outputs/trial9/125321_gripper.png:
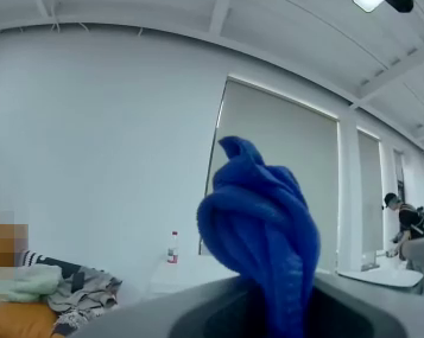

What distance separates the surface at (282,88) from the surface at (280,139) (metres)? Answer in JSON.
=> {"answer_m": 0.58}
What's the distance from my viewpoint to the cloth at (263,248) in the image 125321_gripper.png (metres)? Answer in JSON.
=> {"answer_m": 0.08}
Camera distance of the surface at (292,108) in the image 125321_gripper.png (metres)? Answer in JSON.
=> {"answer_m": 1.89}
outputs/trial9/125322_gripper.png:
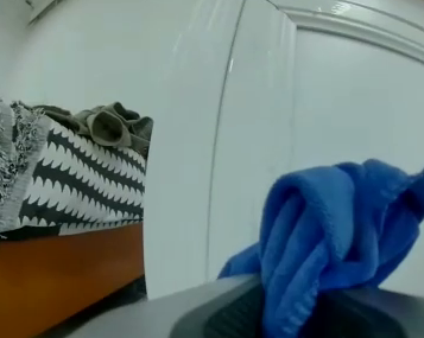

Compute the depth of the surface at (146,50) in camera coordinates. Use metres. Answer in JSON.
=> {"answer_m": 0.82}
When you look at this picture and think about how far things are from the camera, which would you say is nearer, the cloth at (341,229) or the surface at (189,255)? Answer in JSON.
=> {"answer": "cloth at (341,229)"}
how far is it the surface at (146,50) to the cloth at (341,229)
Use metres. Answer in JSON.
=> {"answer_m": 1.04}
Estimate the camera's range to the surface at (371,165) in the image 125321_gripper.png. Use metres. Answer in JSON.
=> {"answer_m": 1.91}
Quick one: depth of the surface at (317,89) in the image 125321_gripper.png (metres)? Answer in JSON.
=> {"answer_m": 1.85}
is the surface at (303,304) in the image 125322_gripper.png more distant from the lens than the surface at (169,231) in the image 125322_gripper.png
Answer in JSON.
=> {"answer": false}
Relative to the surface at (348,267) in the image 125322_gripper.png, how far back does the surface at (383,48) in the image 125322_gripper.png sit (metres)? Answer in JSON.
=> {"answer_m": 0.04}
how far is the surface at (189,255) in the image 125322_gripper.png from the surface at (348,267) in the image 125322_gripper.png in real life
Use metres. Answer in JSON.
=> {"answer_m": 0.10}
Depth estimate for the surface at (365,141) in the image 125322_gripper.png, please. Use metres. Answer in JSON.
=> {"answer_m": 0.09}
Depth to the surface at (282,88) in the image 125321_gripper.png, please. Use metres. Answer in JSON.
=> {"answer_m": 1.77}
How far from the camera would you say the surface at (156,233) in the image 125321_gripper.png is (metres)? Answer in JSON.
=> {"answer_m": 1.26}
